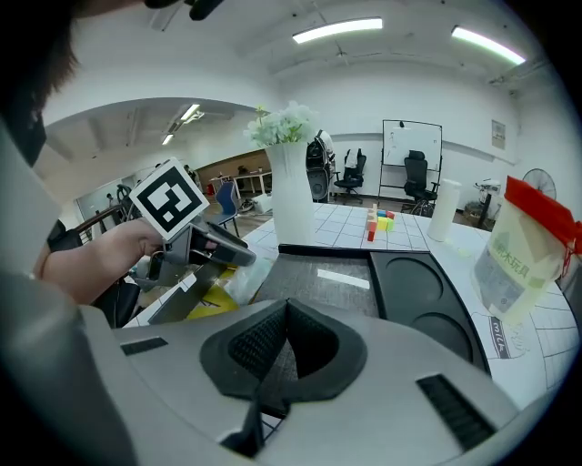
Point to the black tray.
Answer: (408, 282)
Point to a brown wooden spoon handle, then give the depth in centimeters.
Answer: I don't see a brown wooden spoon handle.
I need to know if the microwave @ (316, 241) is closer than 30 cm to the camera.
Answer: I can't spot any microwave.
